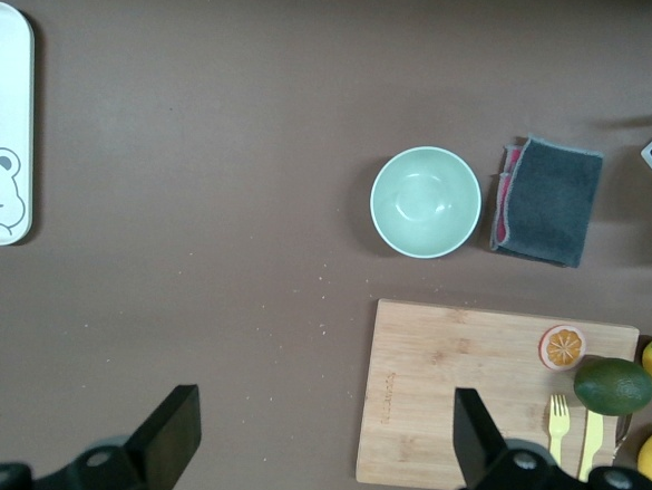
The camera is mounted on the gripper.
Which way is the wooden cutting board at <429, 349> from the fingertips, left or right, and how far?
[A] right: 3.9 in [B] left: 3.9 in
A
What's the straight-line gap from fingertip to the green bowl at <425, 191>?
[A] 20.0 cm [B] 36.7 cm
B
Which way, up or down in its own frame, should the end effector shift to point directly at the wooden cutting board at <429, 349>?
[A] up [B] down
B
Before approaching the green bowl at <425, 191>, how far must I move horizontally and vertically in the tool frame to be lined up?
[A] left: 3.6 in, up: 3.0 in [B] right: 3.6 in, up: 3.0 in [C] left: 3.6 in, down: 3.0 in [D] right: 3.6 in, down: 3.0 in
B
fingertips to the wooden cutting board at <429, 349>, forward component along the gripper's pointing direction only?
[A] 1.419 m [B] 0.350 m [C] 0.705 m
B
